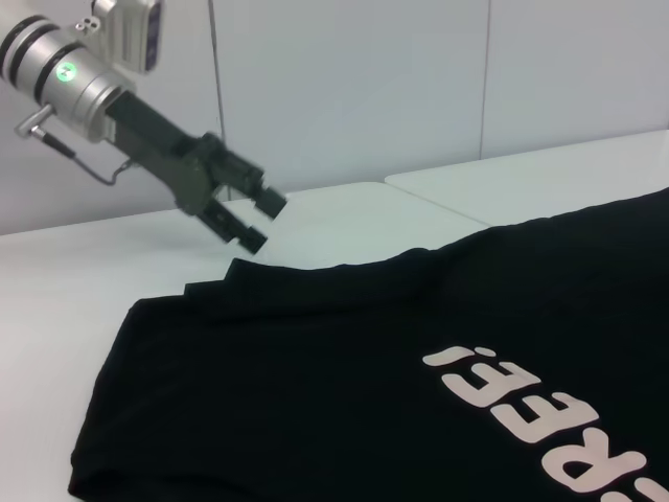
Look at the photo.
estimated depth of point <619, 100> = 104.5 centimetres.
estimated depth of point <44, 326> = 47.3 centimetres.
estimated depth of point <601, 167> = 88.3 centimetres.
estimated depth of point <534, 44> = 93.6 centimetres.
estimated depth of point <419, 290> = 49.4 centimetres.
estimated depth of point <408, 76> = 86.3 centimetres.
